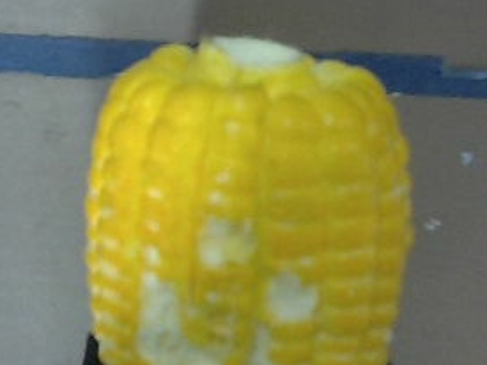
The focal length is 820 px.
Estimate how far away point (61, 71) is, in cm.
21.1
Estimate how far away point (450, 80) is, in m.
0.207
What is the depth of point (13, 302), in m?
0.227
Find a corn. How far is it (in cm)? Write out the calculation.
Location: (248, 208)
Opposite edges: (89, 272), (402, 272)
Size in pixels = 402 − 89 = 313 px
Physical size ≈ 5.3 cm
Depth = focal length × physical size / size in pixels = 820 × 5.3 / 313 = 13.9 cm
